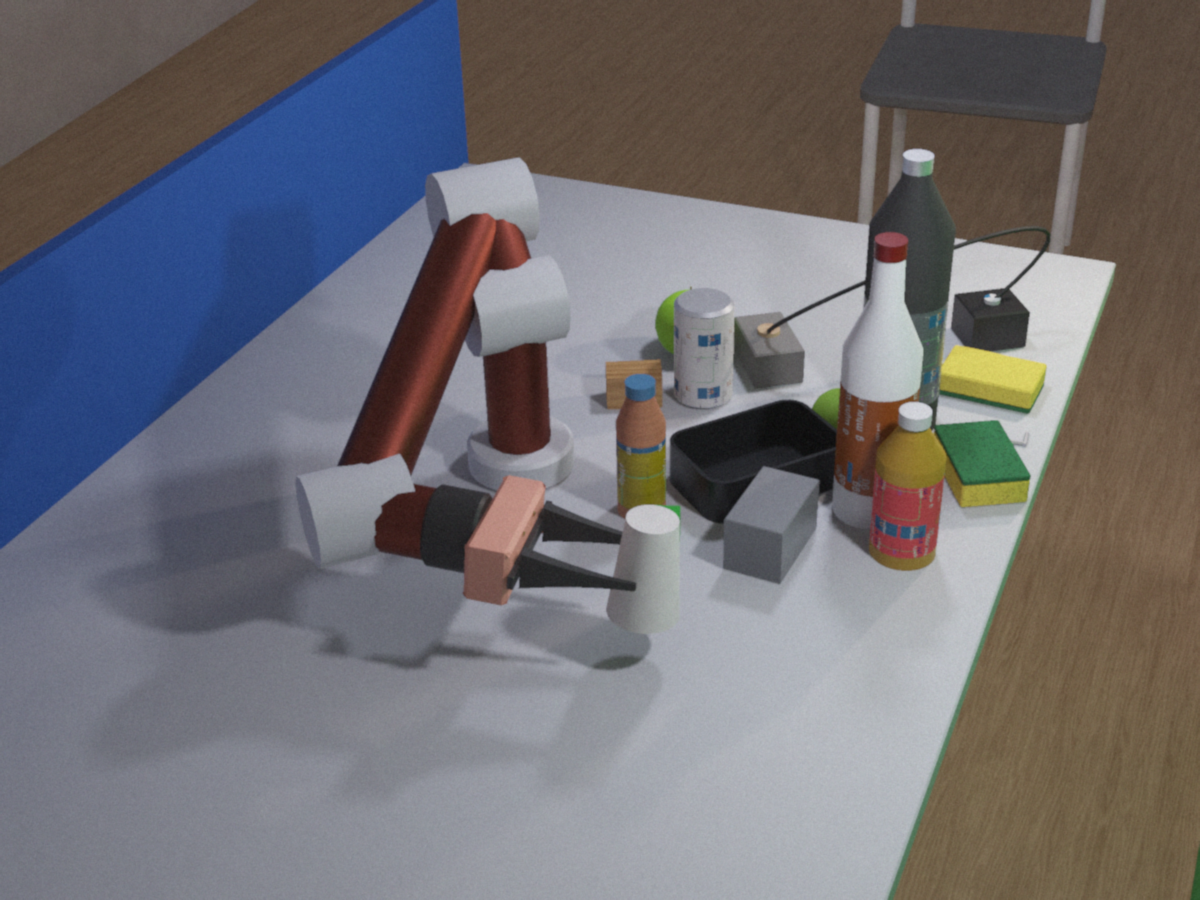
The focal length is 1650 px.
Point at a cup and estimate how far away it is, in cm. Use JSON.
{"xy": [649, 570], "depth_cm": 141.4}
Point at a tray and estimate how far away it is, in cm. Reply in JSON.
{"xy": [748, 452], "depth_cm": 175.7}
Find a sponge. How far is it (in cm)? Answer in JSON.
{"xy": [992, 379], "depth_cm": 182.0}
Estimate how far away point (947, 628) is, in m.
1.510
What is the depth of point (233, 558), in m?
1.626
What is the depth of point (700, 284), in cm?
208.8
